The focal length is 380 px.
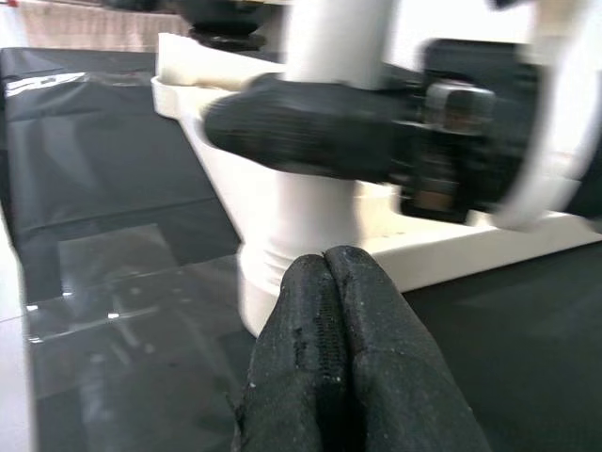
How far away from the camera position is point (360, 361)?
0.197 ft

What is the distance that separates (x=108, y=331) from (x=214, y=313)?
0.046 m

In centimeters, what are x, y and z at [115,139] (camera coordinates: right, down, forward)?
(-16.3, -7.7, 33.0)

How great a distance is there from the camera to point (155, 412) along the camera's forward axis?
14.0 cm

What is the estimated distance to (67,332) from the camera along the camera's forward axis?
16.4 centimetres

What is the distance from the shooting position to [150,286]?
0.635 feet

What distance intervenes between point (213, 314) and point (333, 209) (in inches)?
3.69

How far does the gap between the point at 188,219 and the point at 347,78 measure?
0.553ft

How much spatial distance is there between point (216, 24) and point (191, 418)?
0.845 metres

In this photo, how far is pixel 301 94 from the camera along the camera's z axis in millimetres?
104

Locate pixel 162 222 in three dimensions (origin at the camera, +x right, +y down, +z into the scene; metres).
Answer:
(-0.089, -0.004, 0.240)

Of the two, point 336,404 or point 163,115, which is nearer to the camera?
point 336,404

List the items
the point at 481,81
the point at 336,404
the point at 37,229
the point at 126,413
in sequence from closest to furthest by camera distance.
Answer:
the point at 336,404 < the point at 481,81 < the point at 126,413 < the point at 37,229

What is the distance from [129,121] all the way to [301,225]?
0.309 m

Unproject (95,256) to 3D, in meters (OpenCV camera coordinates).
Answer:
(-0.113, 0.015, 0.207)

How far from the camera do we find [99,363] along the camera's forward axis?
0.153m

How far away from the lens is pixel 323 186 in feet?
0.380

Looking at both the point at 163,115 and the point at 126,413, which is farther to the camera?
the point at 163,115

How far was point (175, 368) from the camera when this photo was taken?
6.14 inches

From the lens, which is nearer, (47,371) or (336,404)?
(336,404)

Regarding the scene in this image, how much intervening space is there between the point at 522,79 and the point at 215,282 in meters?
0.161

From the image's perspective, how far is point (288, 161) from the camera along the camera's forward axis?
11.0cm

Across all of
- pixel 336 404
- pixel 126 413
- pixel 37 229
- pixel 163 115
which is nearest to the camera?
pixel 336 404
